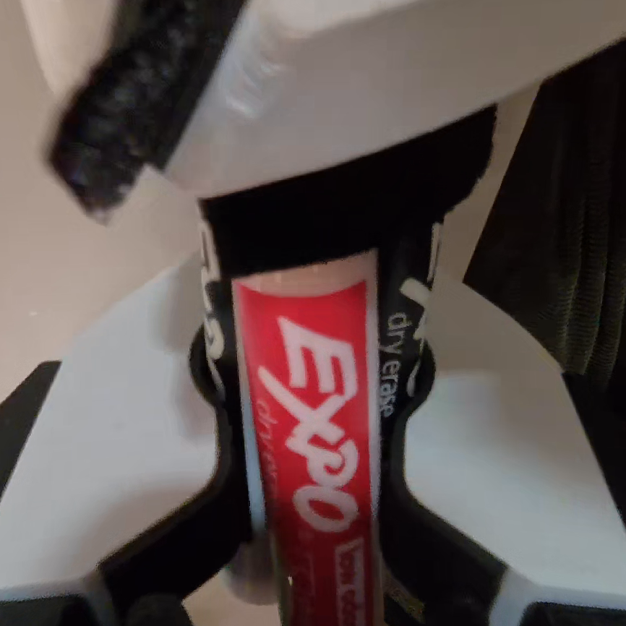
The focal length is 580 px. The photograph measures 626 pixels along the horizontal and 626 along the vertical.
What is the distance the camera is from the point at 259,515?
0.090m

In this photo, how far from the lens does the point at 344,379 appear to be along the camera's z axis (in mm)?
71

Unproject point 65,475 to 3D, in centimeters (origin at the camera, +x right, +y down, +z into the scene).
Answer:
(-3.2, 2.1, 7.6)

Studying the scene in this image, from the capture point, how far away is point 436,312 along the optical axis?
106 mm

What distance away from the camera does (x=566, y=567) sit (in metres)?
0.065

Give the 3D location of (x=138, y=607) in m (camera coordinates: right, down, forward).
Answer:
(-0.018, 0.030, 0.060)

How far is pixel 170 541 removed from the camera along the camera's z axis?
0.069 m

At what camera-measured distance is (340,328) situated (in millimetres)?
68

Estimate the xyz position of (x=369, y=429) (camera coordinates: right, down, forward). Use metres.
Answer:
(0.007, 0.015, 0.077)

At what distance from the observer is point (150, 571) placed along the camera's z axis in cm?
6.8

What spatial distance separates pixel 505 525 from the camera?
0.069 m

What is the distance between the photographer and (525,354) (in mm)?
96
